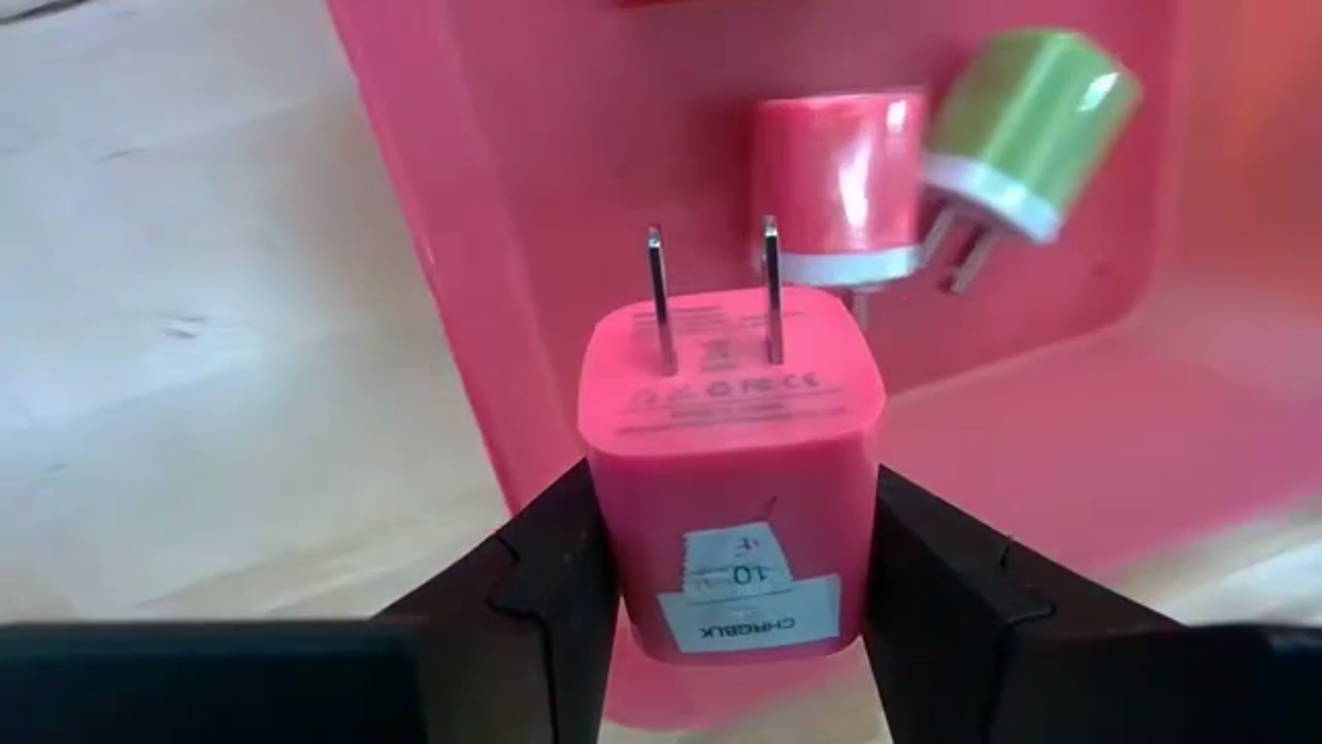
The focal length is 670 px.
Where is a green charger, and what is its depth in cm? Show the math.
Pixel: (1027, 127)
Endpoints: (939, 114), (1077, 200)
Size in the image = sqrt((1077 - 939)^2 + (200 - 114)^2) = 163 px
Physical size: about 3.3 cm
Distance from the camera = focal length * physical size / size in the image = 670 * 3.3 / 163 = 13.6 cm
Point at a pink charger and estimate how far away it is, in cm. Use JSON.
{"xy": [728, 466], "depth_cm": 7.2}
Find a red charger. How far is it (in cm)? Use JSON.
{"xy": [839, 187], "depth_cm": 12.2}
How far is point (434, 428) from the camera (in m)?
0.154
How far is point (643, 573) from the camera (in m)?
0.081
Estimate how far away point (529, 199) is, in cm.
13.8
